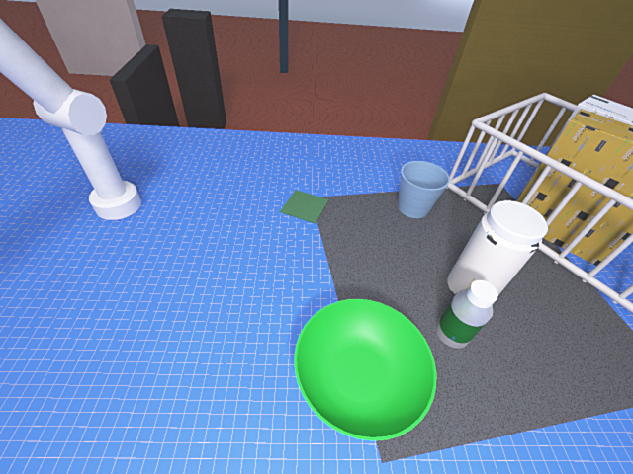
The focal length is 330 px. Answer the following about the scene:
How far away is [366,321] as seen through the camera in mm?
438

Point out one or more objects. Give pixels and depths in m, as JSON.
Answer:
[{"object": "box", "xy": [600, 161], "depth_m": 0.482}, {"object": "cup", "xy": [418, 197], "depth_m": 0.566}, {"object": "bowl", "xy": [365, 369], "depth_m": 0.410}, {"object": "jar", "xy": [498, 246], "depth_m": 0.399}]

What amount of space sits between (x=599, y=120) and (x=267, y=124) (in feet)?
6.910

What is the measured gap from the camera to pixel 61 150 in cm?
69.1

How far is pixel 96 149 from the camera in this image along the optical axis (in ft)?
1.596

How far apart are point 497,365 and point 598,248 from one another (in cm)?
29.5

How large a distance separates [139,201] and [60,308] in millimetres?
213

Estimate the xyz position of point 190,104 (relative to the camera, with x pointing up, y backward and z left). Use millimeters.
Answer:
(840, -2087, 796)

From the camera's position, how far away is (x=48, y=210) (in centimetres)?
56.9

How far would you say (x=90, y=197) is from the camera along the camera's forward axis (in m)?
0.548

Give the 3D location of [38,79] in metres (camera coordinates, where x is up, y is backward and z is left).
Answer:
(0.186, -0.389, 0.328)

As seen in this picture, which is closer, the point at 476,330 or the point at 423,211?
the point at 476,330

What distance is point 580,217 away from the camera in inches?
21.18

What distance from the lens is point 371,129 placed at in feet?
7.840

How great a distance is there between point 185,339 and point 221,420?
0.113 m

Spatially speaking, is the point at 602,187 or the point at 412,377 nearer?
the point at 412,377

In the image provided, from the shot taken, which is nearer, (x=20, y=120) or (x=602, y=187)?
(x=602, y=187)

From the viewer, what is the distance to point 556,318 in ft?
1.583
